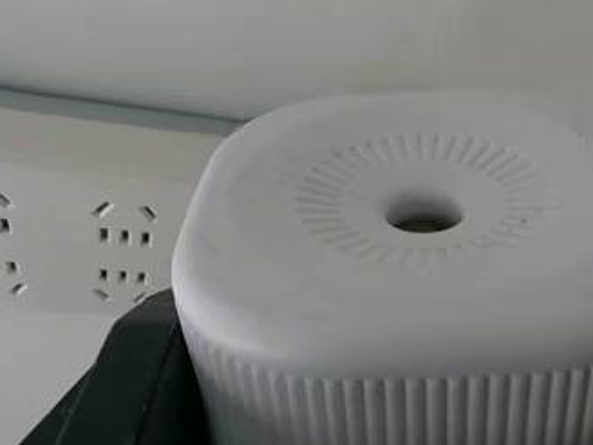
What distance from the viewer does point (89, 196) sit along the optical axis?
0.208 metres

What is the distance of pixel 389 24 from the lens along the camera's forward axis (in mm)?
186

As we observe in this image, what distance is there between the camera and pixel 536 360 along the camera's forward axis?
62mm

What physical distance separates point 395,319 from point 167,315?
0.106ft

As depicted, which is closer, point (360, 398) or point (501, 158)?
point (360, 398)

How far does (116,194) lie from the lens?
207 mm

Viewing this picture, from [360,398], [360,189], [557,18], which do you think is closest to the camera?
[360,398]

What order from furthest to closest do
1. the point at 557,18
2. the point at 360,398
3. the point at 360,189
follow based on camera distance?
the point at 557,18 → the point at 360,189 → the point at 360,398

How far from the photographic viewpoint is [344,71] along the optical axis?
0.201 meters

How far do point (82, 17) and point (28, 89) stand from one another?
1.38 inches

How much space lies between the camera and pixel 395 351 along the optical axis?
0.207 ft

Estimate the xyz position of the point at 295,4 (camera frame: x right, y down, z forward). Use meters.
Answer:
(0.000, -0.056, 0.181)

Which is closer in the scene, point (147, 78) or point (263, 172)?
point (263, 172)

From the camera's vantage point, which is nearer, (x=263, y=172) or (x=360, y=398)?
(x=360, y=398)

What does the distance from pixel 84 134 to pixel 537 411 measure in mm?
165

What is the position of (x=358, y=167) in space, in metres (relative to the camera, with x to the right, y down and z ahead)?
(0.008, -0.007, 0.089)

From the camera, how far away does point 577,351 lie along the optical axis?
0.062 m

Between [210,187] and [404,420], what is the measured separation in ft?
0.122

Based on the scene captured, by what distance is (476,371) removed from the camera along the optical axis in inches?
2.46

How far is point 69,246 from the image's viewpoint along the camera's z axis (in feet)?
0.743

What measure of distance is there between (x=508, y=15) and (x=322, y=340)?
0.144 meters

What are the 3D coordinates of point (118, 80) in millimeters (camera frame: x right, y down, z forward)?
(-50, -40, 206)
